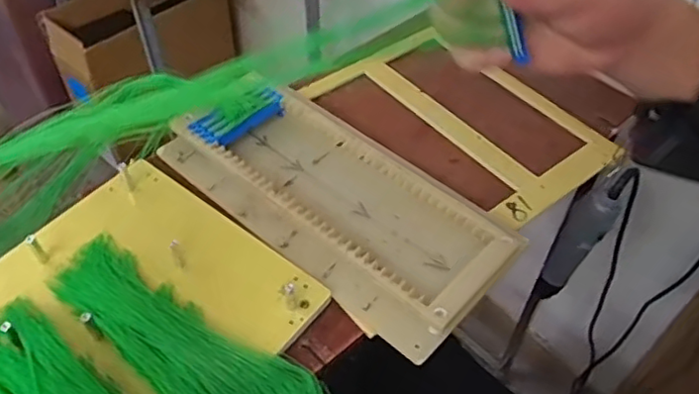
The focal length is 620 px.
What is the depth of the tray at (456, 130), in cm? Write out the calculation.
Edges: (299, 90), (617, 151)
True size ≈ 34.8 cm
Apparent size = √((617 - 299)² + (151 - 90)²) = 324 px
Distance = focal length · true size / apparent size = 620 · 34.8 / 324 = 66.6 cm
